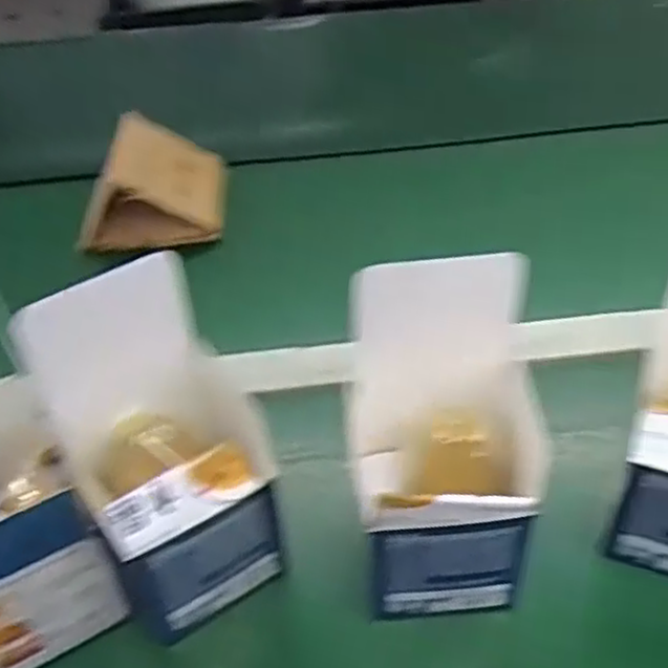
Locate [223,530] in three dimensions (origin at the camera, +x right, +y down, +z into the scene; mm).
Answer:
(-55, 98, 397)

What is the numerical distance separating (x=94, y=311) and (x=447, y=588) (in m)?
0.23

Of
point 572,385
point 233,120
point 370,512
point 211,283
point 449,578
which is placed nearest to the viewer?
point 370,512

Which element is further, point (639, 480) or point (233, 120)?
point (233, 120)

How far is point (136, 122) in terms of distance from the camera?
690 millimetres

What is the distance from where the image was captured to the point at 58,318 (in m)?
0.36

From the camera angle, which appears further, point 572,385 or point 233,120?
point 233,120

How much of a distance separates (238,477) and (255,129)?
2.057 ft

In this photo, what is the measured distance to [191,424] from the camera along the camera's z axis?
1.443 ft

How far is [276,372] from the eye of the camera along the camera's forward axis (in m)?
0.46

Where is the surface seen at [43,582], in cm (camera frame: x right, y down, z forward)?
(-13.9, 11.9, 37.9)

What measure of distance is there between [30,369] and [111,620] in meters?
0.14

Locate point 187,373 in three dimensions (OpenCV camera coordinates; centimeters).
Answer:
(-7.8, 2.1, 42.4)

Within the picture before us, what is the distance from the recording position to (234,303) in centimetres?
73.5

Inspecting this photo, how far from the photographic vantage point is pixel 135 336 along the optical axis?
398mm

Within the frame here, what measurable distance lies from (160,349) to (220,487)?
7.8 centimetres

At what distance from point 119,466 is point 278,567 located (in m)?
0.10

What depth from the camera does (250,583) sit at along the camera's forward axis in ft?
1.44

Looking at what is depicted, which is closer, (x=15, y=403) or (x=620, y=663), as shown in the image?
(x=15, y=403)

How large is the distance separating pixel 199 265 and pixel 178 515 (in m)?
0.35

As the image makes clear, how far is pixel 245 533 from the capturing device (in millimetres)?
413

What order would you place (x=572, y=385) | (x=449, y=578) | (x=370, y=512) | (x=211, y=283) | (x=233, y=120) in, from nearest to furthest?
(x=370, y=512), (x=449, y=578), (x=572, y=385), (x=211, y=283), (x=233, y=120)

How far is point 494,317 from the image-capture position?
0.40 metres
